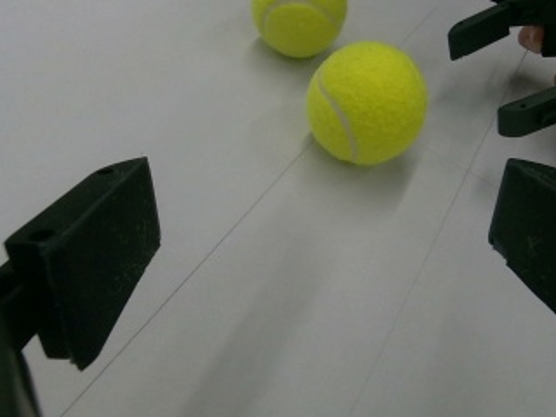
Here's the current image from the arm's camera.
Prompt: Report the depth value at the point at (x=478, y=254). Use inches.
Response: 8.1 inches from the camera.

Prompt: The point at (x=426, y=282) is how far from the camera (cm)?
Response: Close to 19.2 centimetres.

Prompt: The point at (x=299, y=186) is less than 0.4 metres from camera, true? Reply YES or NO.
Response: YES.

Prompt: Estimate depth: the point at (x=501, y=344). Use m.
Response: That's 0.177 metres.

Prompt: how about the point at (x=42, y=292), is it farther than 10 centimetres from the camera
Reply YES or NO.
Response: NO.

